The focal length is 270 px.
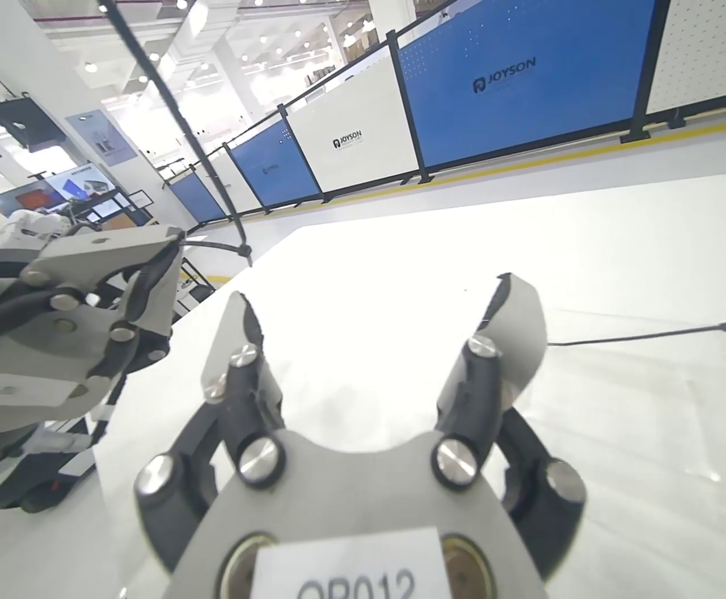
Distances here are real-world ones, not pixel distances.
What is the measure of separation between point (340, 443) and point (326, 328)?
0.505 feet

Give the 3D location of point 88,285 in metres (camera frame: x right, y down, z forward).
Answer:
(-0.121, -0.001, 0.108)

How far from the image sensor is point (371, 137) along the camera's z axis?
232.0cm

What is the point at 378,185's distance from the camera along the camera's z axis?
105.58 inches

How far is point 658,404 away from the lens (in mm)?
163

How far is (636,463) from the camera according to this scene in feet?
0.479

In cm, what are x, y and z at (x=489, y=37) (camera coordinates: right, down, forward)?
(75.3, -153.8, 157.6)

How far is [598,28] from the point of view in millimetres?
1358

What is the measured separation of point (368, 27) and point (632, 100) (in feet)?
17.169

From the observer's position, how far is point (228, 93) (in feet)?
16.062

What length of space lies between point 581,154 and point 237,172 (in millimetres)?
3549

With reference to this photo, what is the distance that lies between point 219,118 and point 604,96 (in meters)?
5.781

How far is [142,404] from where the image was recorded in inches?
14.14

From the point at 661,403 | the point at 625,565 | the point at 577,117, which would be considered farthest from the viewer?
the point at 577,117

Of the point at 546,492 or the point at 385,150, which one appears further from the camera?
the point at 385,150

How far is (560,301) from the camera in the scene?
245 millimetres

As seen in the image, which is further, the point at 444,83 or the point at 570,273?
the point at 444,83

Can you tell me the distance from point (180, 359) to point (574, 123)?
2.376m

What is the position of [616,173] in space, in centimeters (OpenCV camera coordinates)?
(135.3, -61.4, 139.5)

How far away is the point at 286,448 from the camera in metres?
0.061

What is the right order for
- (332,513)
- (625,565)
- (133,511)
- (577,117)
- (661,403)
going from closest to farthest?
(332,513)
(625,565)
(661,403)
(133,511)
(577,117)

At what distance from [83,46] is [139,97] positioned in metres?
0.795
